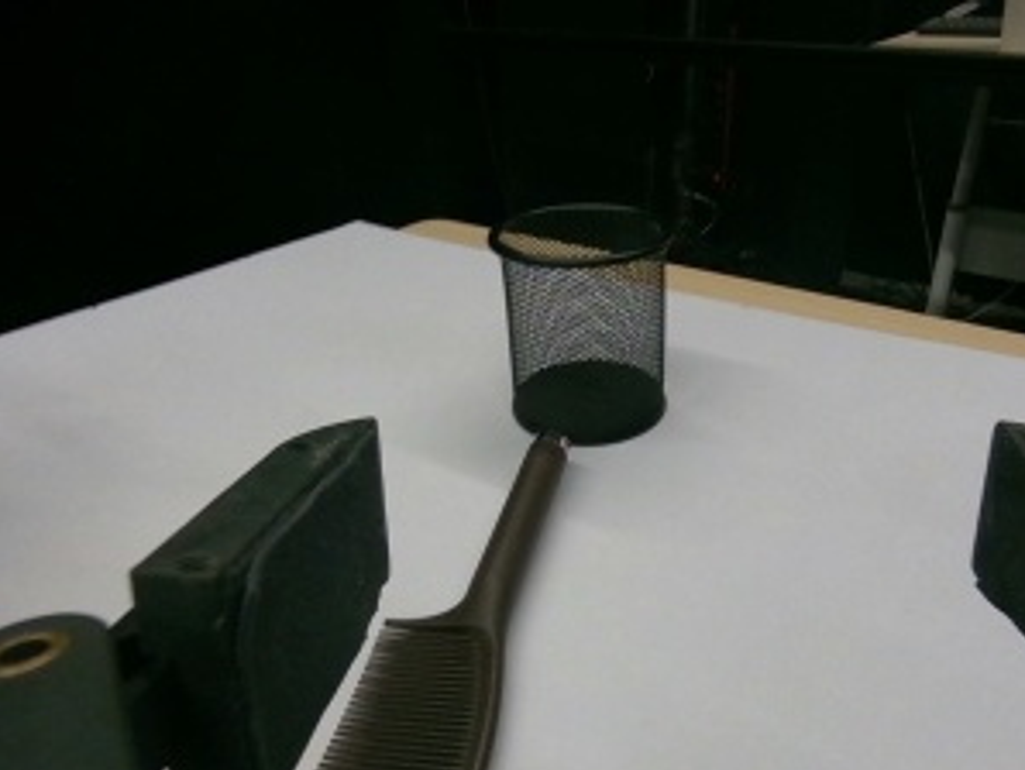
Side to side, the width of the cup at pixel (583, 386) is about 0.073 m.
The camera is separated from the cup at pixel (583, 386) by 0.361 m.
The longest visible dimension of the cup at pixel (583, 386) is 0.126 m.
